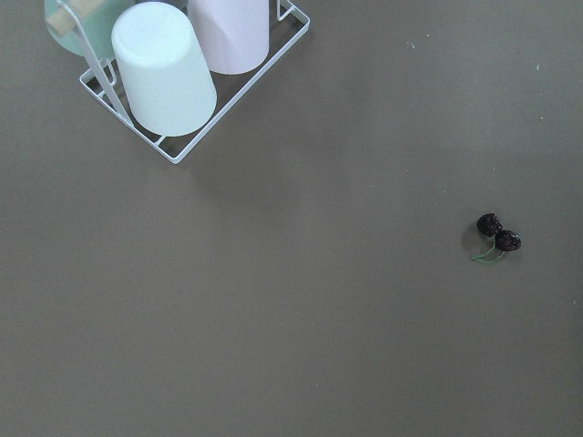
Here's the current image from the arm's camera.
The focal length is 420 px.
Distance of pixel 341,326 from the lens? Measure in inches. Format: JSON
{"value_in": 17.1}
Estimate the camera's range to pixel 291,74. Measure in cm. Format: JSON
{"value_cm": 48.4}
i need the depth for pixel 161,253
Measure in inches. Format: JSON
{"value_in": 16.8}
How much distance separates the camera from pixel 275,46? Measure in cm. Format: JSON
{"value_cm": 48.6}
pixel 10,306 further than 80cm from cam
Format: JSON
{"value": false}
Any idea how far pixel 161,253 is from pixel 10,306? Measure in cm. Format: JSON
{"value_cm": 14.6}
